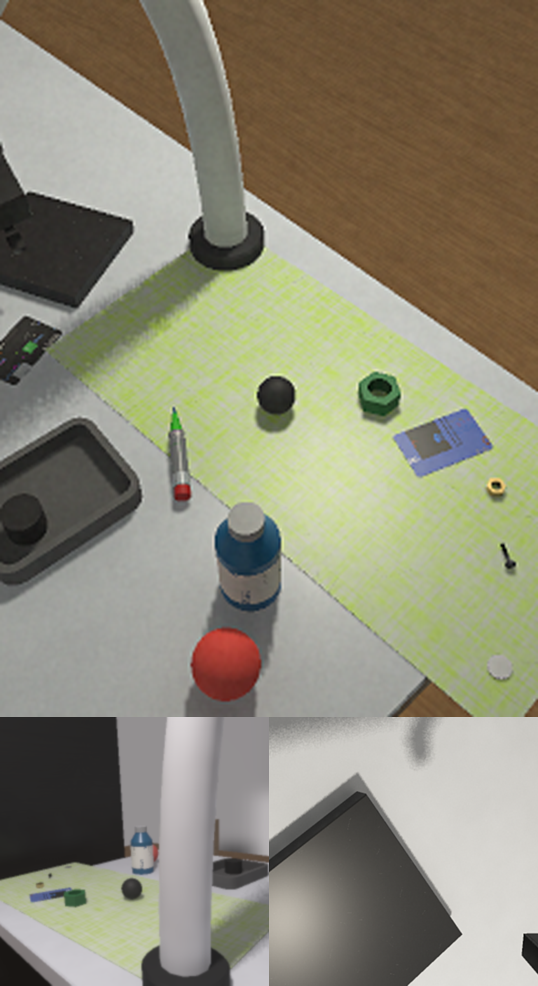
[INFO] the spot at (504, 806) depth value: 24 cm
[INFO] range the spot at (520, 857) to the box at (337, 908): 17 cm
[INFO] foreground pick, the spot at (520, 857) vs the box at (337, 908): The box at (337, 908)
[INFO] farthest of the spot at (524, 932) and the spot at (271, 859): The spot at (524, 932)
[INFO] nearest to cam (the spot at (433, 959)|the spot at (321, 846)): The spot at (321, 846)
[INFO] depth to the spot at (516, 847): 26 cm
